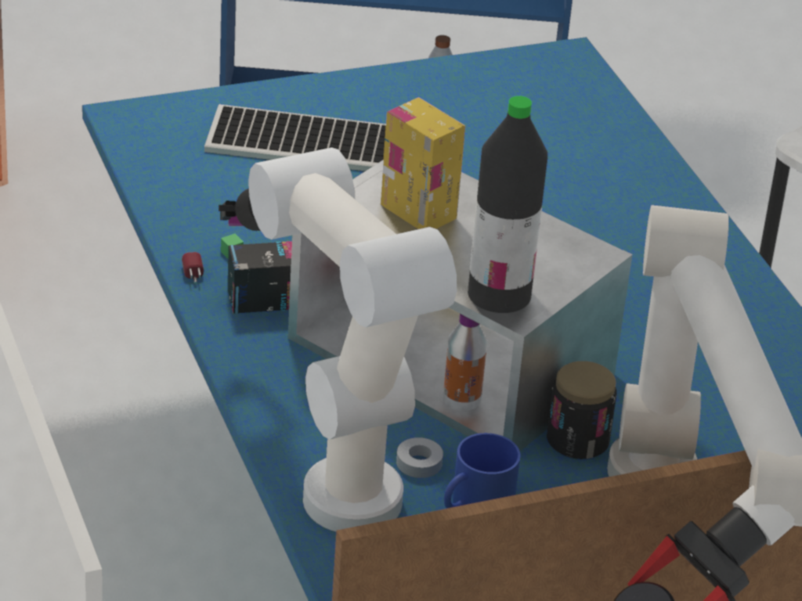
Input: Depth of the bottle at 508,213 from the viewer? Measure in metres.
Output: Around 3.25 m
Input: how far away is the plug at 193,265 from the camera in this shot
Measure in metres.
Output: Around 3.71 m
Input: What's the depth to the jar at 582,410? Measure in metres.
Output: Around 3.38 m
Input: Determine whether the spot at pixel 4,419 or the keyboard at 294,135 is closer to the camera.
Output: The spot at pixel 4,419
Input: What's the depth of the spot at pixel 161,30 in this frame? Measure in metres.
Output: Around 5.55 m
Input: How far apart are the spot at pixel 408,113 and the jar at 582,410 in real space, point to point? Measure in metres.
Output: Around 0.48 m
Input: Find the real distance, not the image one, between the plug at 193,265 and the bottle at 508,213. Measure in metres.
Output: Around 0.65 m
